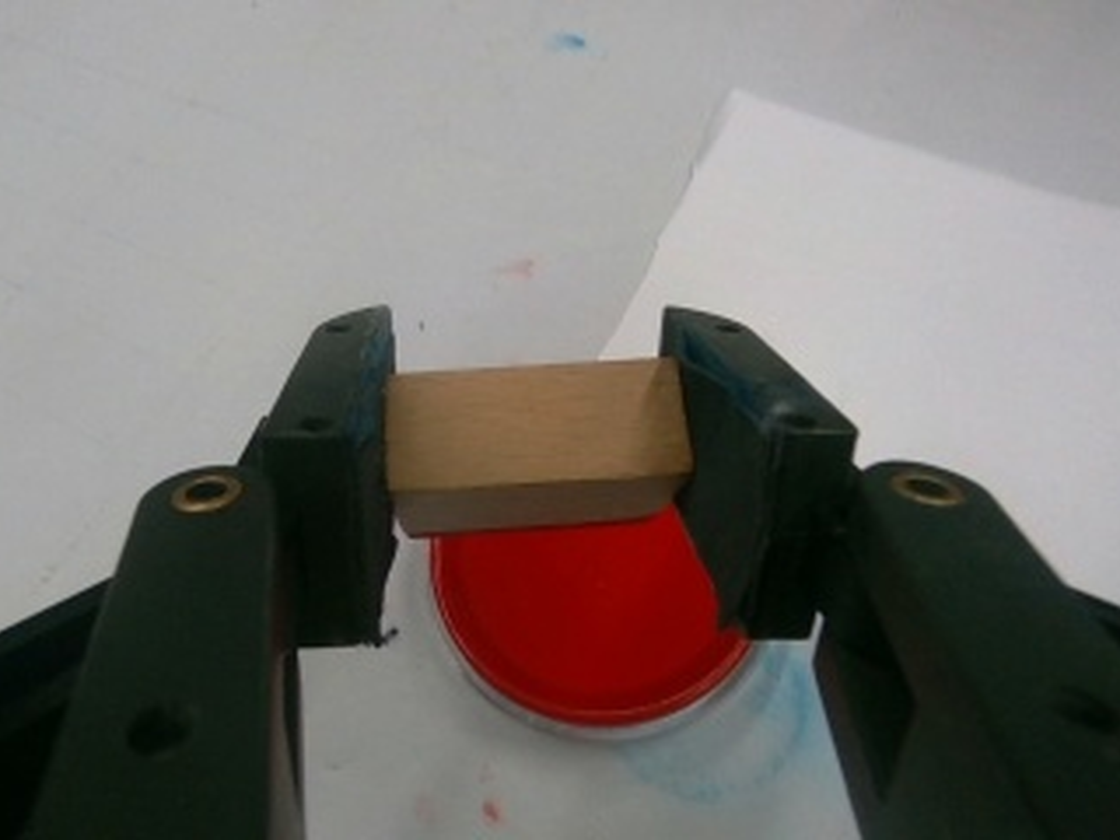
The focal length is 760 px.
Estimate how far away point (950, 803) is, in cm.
5.3
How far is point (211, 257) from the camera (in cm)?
24.3
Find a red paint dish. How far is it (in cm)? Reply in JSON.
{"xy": [575, 603], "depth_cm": 16.6}
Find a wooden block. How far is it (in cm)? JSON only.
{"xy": [544, 446], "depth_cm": 8.5}
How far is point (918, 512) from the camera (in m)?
0.068
